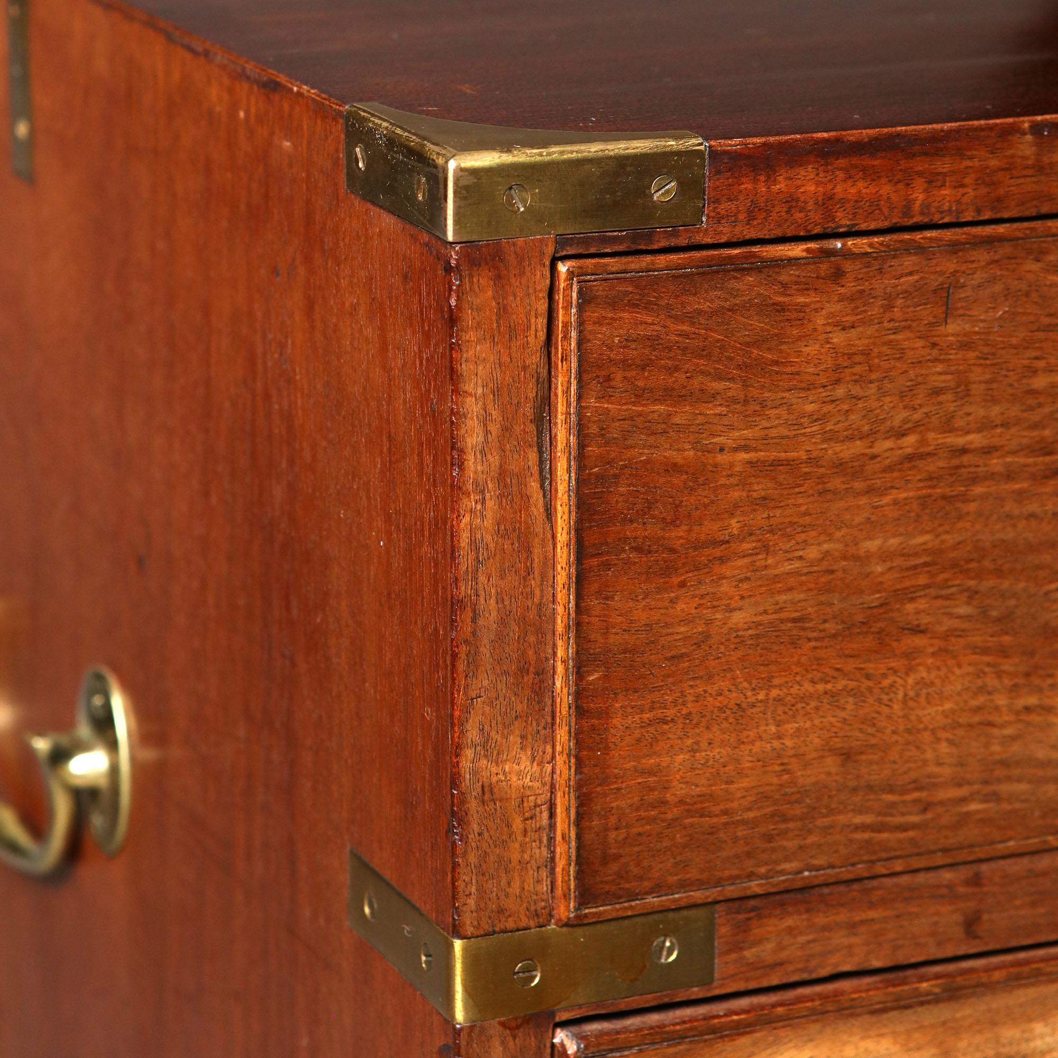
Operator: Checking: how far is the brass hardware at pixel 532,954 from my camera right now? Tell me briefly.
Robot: Estimated at 80.6 centimeters.
